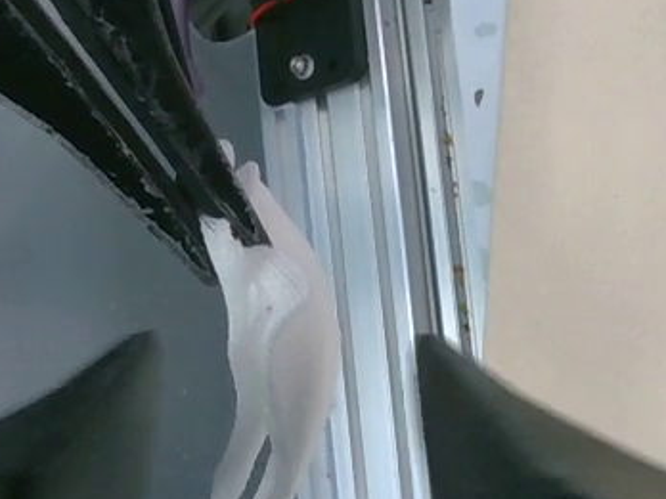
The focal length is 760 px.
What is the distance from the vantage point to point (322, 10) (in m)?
0.401

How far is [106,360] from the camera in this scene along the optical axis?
0.124 meters

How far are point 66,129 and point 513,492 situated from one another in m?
0.071

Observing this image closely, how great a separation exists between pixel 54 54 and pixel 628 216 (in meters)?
0.264

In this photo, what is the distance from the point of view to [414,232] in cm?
37.6

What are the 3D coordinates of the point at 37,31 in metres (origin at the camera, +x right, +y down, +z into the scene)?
(-0.036, -0.026, 0.089)

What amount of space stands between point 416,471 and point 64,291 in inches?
13.02

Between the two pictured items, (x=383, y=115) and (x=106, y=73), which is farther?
(x=383, y=115)

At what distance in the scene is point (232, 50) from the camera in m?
0.455

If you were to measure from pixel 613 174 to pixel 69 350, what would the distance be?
0.423 meters

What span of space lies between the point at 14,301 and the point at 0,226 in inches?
2.71

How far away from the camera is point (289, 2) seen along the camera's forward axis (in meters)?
0.415

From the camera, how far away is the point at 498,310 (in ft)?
1.127

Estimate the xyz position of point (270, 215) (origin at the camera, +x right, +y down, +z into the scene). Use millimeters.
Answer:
(-10, -5, 118)

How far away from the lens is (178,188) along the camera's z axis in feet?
0.362

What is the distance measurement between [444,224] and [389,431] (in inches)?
4.26

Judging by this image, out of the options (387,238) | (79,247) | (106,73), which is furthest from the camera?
(79,247)

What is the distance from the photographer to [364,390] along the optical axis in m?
0.392

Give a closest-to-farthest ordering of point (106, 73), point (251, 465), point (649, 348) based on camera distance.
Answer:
point (106, 73) → point (251, 465) → point (649, 348)

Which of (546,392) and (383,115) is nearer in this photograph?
(546,392)

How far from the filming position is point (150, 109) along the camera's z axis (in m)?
0.101

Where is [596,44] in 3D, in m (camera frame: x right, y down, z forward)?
(0.108, -0.084, 0.316)

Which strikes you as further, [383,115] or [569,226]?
[383,115]
